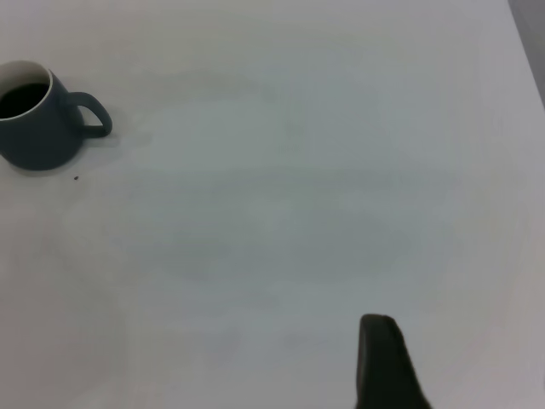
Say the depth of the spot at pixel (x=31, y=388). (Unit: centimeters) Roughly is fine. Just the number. 46
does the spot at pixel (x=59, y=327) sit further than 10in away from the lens yes
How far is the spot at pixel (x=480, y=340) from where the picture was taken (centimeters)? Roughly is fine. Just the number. 48
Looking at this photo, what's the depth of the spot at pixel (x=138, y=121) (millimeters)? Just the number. 601
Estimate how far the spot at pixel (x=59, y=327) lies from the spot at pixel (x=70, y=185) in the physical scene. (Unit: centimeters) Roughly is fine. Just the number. 16
